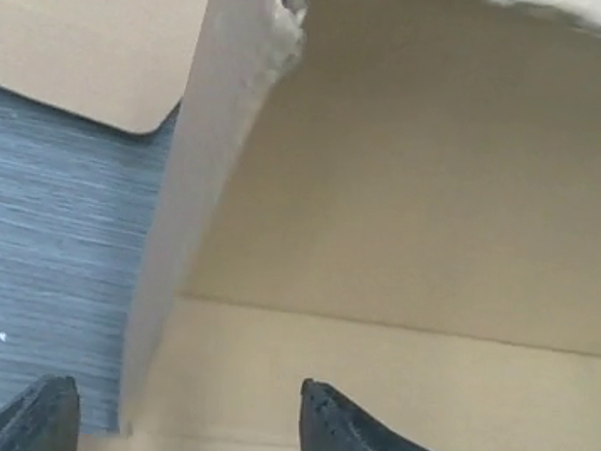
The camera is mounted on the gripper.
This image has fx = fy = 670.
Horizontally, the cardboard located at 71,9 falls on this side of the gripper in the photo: left
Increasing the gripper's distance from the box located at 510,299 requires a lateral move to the left.
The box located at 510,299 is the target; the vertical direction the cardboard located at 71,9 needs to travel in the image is down.
